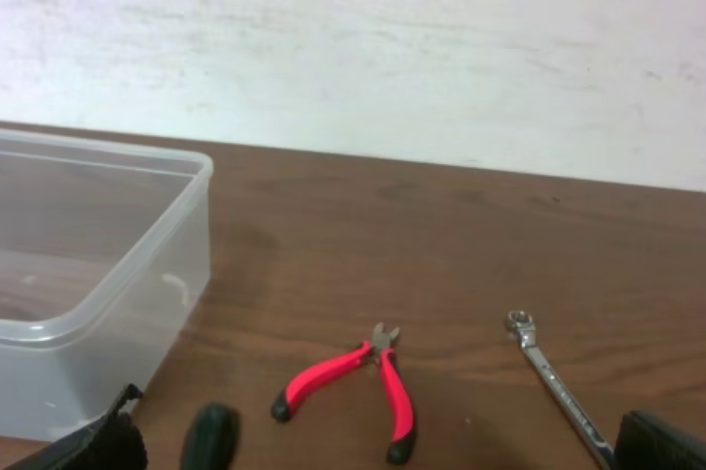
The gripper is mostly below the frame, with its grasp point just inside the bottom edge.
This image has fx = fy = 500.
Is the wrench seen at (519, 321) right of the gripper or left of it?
right
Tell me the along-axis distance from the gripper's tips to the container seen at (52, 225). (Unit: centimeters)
27.7
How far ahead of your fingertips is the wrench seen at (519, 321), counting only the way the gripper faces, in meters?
0.253
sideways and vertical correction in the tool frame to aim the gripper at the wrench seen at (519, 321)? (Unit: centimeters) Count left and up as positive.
(-10.8, -11.8)
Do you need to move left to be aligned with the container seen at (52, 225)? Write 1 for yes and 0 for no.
1
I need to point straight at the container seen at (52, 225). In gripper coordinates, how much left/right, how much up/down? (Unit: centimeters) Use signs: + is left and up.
(+24.4, -5.0)
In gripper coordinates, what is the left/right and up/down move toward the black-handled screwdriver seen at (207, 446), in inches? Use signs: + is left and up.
(+3.4, -4.5)
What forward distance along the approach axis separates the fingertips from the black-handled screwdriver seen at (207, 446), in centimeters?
12.0
